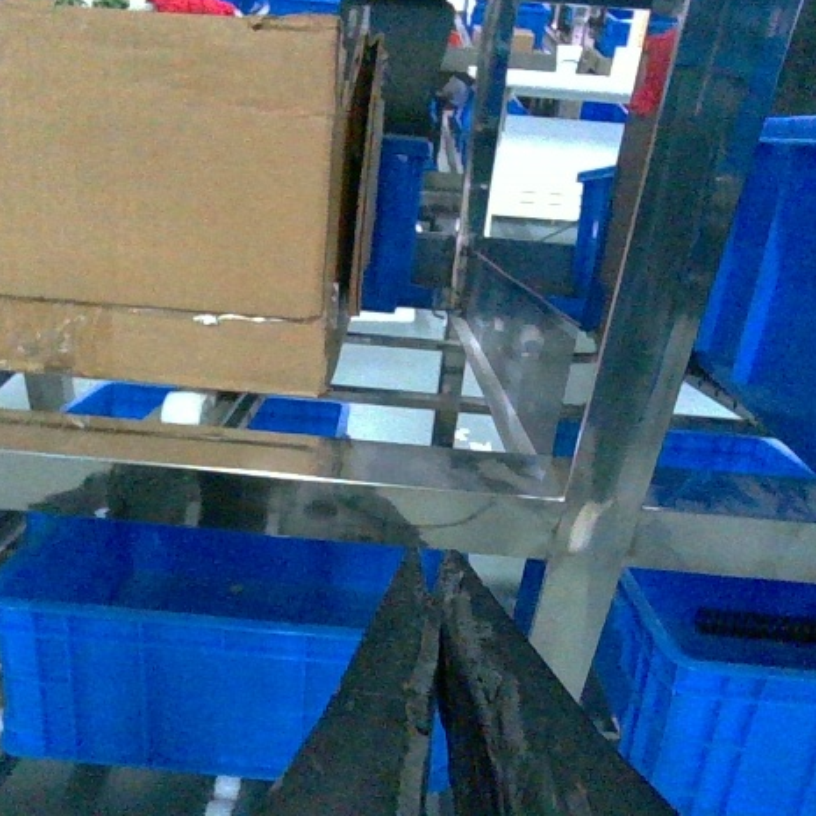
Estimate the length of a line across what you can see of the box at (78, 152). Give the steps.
Real size ≈ 18.8 cm
Opposite edges: (61, 371), (90, 11)
Size in pixels = √((90 − 61)² + (371 − 11)²) = 361 px
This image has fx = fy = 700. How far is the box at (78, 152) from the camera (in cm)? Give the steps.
Depth = focal length × real size / size in pixels = 700 × 18.8 / 361 = 36.5 cm
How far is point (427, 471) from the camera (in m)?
0.346
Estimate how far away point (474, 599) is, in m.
0.086
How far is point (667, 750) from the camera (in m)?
0.581
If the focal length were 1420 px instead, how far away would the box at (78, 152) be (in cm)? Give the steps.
Depth = focal length × real size / size in pixels = 1420 × 18.8 / 361 = 74.0 cm
